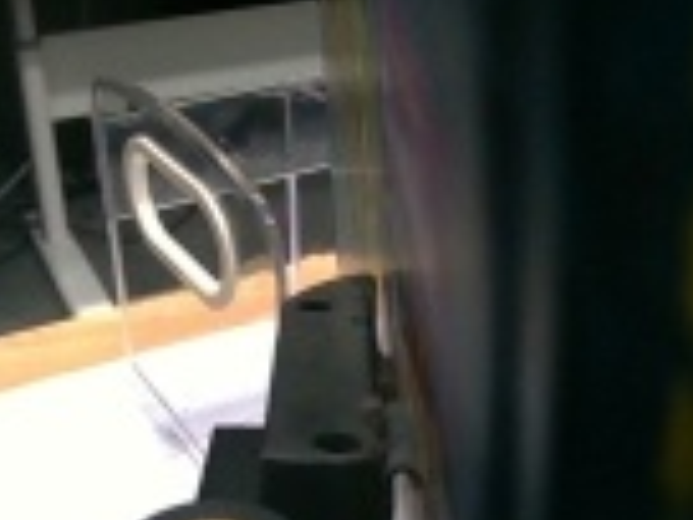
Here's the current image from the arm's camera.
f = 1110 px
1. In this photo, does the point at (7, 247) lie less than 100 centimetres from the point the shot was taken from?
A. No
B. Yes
A
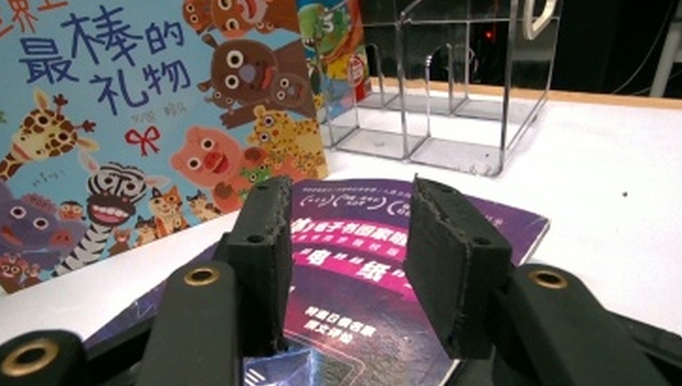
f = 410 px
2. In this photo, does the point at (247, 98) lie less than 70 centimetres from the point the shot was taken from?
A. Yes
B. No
A
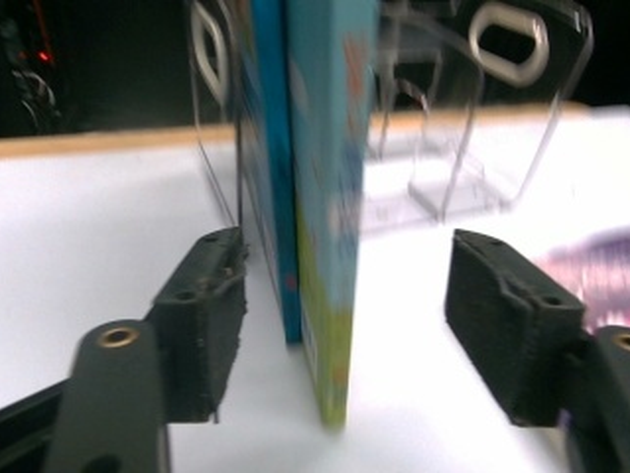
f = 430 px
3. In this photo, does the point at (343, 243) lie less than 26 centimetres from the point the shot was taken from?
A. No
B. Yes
B
